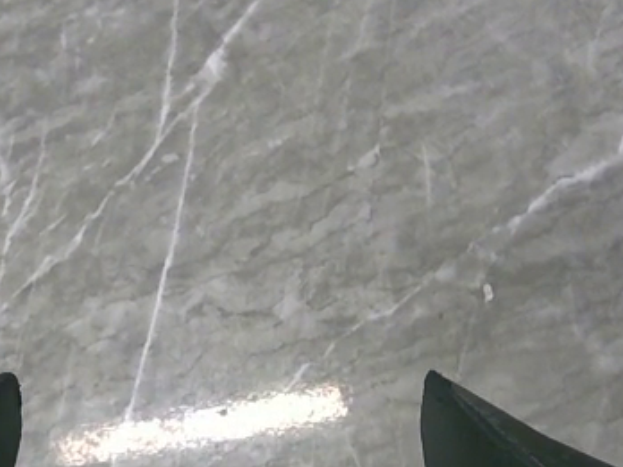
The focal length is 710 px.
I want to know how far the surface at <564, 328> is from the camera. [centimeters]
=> The camera sees the surface at <564, 328> at a depth of 28.9 centimeters.
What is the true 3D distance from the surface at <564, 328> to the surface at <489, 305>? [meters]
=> From the surface at <564, 328> to the surface at <489, 305> it is 0.030 meters.
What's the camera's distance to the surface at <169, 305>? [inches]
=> The estimated depth of the surface at <169, 305> from the camera is 13.6 inches.
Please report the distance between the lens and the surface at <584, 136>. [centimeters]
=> Relative to the camera, the surface at <584, 136> sits at a depth of 31.1 centimeters.
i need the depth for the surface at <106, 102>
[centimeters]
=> Measured from the camera, the surface at <106, 102> is 39.4 centimeters away.
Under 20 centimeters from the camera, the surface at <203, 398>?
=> no
